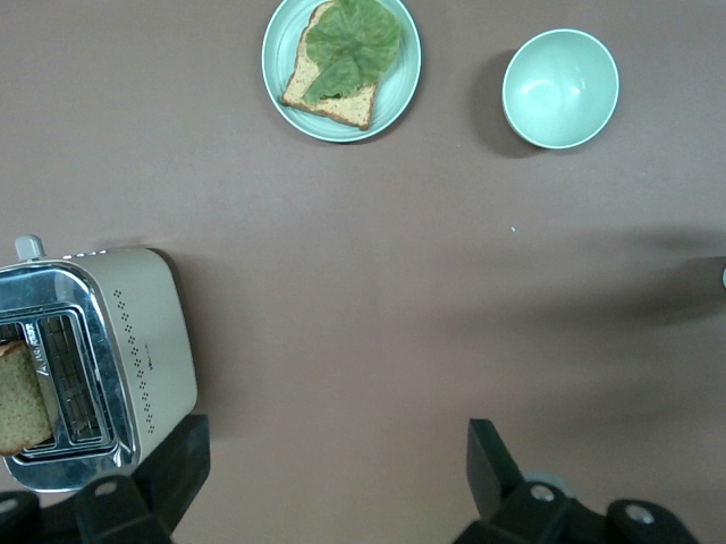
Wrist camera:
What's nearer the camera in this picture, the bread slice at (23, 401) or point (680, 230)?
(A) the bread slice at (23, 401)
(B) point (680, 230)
A

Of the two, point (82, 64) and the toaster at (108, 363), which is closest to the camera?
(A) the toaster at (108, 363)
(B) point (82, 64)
A

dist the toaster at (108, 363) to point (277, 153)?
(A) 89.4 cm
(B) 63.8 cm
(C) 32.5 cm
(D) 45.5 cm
C

